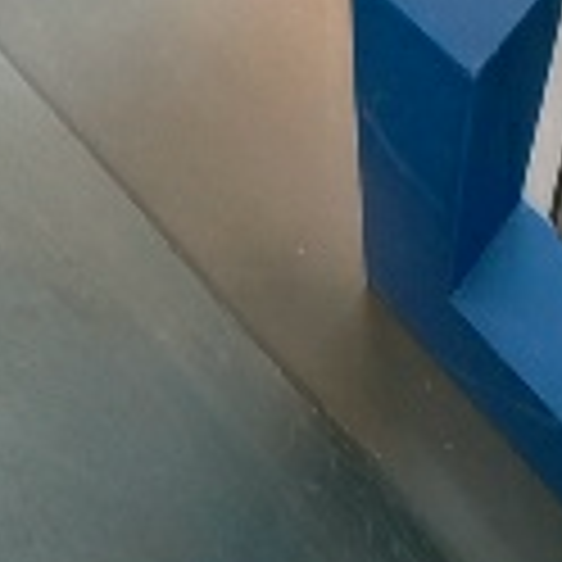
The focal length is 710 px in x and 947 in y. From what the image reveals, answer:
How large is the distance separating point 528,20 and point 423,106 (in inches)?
0.91

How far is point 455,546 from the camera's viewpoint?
18.5 centimetres

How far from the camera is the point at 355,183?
8.89 inches

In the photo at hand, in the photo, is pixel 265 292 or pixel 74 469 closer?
pixel 74 469

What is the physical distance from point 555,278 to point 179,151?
5.03 inches

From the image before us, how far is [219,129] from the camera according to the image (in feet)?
0.789

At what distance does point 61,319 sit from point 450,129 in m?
0.098

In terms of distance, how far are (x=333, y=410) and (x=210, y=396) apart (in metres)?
0.040

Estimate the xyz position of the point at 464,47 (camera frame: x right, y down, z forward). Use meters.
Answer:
(0.031, -0.030, 0.116)

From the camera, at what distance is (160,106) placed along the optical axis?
248 mm

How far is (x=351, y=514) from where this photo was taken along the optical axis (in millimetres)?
171

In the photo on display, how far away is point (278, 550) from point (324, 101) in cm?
12.2

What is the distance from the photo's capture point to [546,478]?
0.183 m

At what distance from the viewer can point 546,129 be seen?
0.223 meters

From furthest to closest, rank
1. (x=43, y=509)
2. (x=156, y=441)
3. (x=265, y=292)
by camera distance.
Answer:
(x=265, y=292), (x=156, y=441), (x=43, y=509)

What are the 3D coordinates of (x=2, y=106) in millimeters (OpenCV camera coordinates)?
(-85, -41, 229)

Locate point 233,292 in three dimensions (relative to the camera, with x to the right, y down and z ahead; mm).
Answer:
(-14, 2, 219)

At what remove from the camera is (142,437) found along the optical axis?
16.1cm

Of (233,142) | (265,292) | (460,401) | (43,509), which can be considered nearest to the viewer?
(43,509)

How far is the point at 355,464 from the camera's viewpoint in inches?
7.41

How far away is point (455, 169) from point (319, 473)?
69 mm

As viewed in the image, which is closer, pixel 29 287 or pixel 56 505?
pixel 56 505

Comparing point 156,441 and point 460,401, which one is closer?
point 156,441
